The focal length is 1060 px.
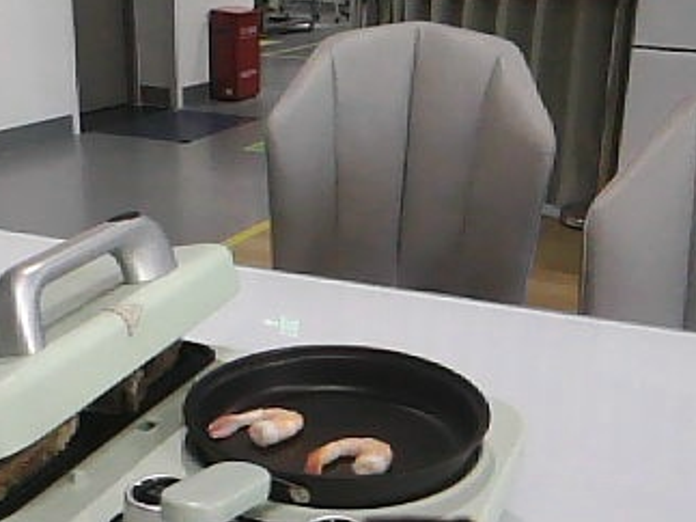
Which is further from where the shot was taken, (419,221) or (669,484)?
(419,221)

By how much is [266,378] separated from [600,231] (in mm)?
762

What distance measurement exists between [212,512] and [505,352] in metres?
0.467

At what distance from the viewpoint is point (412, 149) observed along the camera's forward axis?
6.144 feet

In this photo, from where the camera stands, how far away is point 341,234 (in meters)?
1.883

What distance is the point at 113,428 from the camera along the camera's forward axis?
0.569m

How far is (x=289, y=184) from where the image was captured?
5.934ft

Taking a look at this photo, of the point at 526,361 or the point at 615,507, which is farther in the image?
the point at 526,361

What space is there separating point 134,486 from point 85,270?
203 mm

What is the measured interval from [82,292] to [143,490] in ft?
0.500

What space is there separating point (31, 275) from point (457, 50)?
1.450 metres

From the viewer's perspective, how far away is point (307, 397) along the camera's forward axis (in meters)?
0.617

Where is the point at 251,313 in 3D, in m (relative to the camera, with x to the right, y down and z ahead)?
(-0.085, 0.046, 0.923)

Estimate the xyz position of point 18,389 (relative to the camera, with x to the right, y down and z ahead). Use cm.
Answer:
(-14.5, 5.6, 46.2)

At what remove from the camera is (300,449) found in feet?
1.827

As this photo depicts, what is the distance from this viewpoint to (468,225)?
1.833m

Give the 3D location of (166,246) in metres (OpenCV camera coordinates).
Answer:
(-0.100, -0.008, 0.585)

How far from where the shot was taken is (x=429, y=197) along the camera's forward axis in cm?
186.5

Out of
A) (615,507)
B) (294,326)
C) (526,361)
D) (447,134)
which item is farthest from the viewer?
(447,134)

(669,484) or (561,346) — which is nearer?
(669,484)

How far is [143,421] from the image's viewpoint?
578mm

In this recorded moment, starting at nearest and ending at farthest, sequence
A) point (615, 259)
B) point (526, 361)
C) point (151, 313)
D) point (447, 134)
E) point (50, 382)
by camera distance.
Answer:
1. point (50, 382)
2. point (151, 313)
3. point (526, 361)
4. point (615, 259)
5. point (447, 134)

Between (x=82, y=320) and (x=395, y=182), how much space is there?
1389 mm
